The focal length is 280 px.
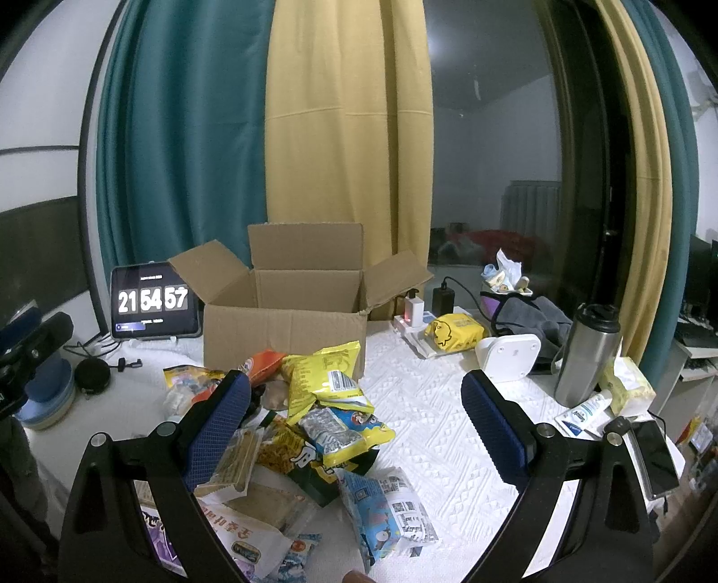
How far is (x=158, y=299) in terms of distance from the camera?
51.4cm

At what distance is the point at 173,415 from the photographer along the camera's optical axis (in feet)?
1.026

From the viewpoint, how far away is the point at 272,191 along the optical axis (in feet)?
1.829

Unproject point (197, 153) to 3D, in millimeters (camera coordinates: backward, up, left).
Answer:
(-469, 301, 338)

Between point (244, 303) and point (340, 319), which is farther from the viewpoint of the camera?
point (244, 303)

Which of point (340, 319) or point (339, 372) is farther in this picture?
point (340, 319)

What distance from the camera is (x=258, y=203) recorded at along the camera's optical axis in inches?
23.59

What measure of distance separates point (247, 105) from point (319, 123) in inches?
8.15

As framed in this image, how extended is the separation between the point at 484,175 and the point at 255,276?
77.6 cm

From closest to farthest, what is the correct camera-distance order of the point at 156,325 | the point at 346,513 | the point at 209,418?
the point at 209,418 → the point at 346,513 → the point at 156,325

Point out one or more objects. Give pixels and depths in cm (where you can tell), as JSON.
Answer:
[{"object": "white table", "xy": [431, 417], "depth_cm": 36.5}, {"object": "tablet clock", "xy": [155, 300], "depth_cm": 51.1}, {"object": "cardboard box", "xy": [287, 309]}, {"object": "yellow bag", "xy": [326, 381], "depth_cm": 32.6}]

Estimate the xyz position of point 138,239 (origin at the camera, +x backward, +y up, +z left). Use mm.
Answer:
(-560, 142, 574)

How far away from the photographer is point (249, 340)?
40.6cm

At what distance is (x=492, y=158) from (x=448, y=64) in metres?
0.359

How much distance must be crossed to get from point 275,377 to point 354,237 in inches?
13.36

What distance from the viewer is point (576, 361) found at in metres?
0.311

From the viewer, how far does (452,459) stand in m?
0.289

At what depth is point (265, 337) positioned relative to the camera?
405mm
